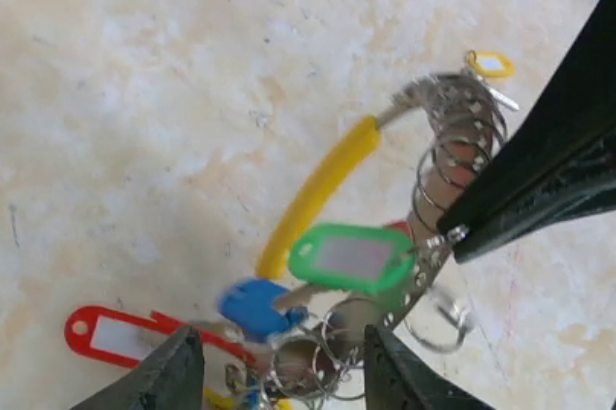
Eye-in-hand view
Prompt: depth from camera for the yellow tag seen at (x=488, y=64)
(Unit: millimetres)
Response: Roughly 449 mm from the viewpoint.

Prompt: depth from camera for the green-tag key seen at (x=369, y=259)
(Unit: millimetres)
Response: Roughly 176 mm from the viewpoint.

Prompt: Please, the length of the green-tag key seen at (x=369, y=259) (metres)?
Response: Maybe 0.039 m.

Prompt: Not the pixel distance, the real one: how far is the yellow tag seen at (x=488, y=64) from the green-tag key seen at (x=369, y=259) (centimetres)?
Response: About 33.8 cm apart.

